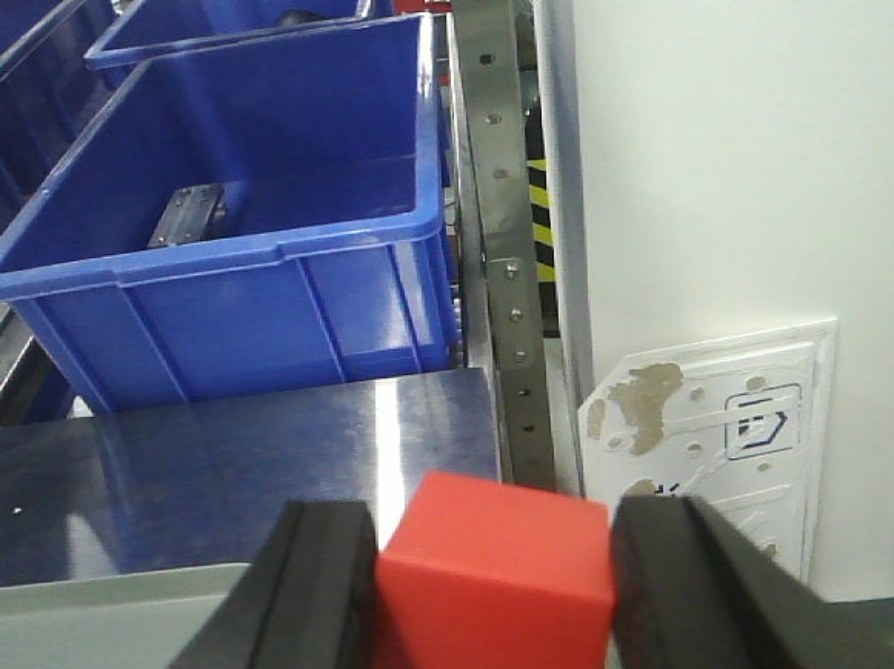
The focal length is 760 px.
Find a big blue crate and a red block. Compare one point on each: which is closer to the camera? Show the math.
Big blue crate: at (323, 288), depth ~ 57.6 cm
Red block: at (494, 572), depth ~ 9.2 cm
Comparison: 9.2 < 57.6
Closer: red block
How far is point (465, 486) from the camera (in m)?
0.110
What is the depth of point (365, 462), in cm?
53.7
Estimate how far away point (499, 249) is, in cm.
70.6
